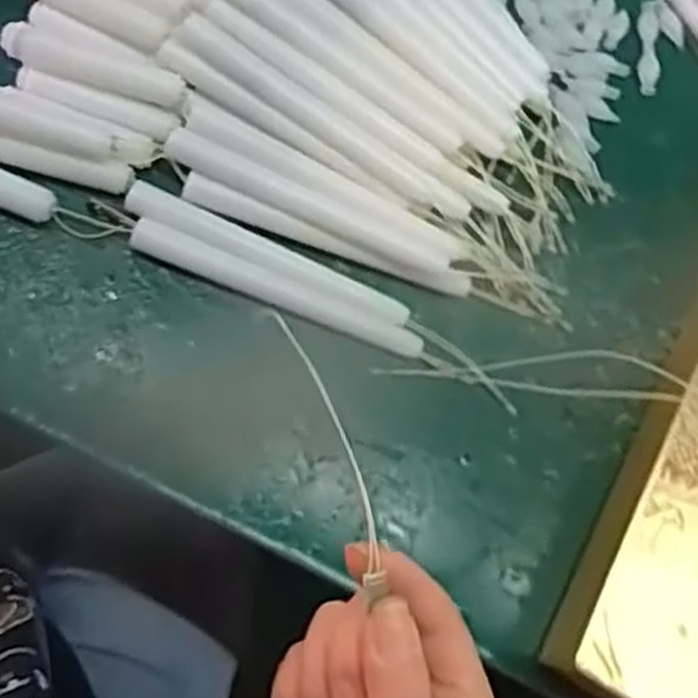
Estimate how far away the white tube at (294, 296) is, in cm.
43.9
